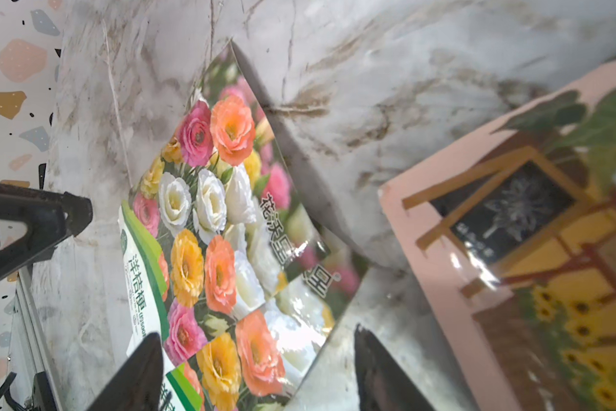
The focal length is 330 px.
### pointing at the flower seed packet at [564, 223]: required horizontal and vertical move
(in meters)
right 0.070 meters, up 0.042 meters

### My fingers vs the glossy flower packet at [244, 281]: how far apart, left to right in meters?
left 0.008 meters

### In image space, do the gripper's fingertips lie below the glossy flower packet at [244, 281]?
yes

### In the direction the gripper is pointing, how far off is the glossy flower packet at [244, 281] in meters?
0.047 meters

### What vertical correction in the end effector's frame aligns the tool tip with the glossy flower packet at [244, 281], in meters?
down 0.022 meters

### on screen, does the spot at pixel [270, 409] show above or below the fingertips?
below

